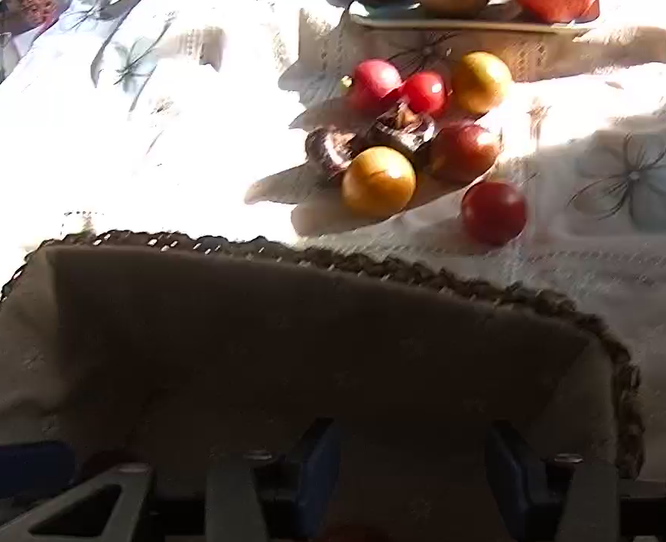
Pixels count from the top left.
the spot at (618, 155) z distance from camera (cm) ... 29
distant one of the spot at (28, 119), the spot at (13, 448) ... spot at (28, 119)
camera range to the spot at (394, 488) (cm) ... 22
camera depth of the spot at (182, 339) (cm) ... 21
